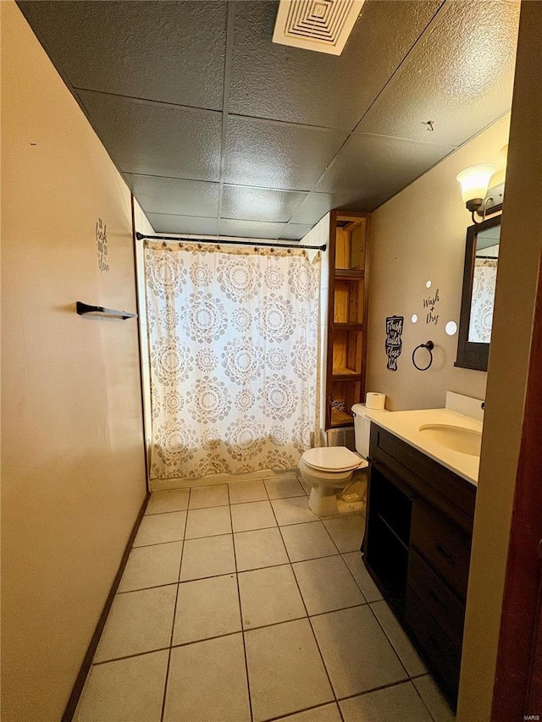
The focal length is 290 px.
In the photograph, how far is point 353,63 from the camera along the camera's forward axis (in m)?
1.05

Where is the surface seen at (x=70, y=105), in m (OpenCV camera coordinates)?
(-0.81, -1.03, 1.15)

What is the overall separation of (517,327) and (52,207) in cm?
140

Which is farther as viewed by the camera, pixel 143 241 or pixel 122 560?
pixel 143 241

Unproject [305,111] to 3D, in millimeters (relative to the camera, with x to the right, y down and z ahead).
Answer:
(153, -1114, 1271)

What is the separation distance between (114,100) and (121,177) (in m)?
0.67

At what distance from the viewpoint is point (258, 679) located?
1.13m

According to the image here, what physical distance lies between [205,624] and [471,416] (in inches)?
65.2

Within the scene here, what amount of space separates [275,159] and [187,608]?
2426 mm

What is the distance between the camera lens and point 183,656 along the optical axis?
3.96 ft

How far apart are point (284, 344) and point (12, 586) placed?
2013mm

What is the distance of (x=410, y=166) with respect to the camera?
171 centimetres

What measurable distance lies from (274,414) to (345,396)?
2.51 feet

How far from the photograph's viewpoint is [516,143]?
594mm

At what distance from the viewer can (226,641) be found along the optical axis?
1.27 meters

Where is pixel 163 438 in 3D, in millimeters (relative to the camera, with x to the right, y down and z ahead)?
(-883, 642, 2350)

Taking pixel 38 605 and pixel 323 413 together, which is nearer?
pixel 38 605

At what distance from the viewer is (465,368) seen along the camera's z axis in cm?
153

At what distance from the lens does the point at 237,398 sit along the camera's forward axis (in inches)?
95.0

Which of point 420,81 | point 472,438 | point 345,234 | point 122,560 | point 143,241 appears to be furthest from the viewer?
point 345,234

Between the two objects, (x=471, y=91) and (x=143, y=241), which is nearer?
(x=471, y=91)

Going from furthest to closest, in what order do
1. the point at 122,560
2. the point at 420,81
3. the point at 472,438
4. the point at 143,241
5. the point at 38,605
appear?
the point at 143,241 > the point at 122,560 > the point at 472,438 > the point at 420,81 > the point at 38,605

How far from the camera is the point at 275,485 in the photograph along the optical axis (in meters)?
2.51
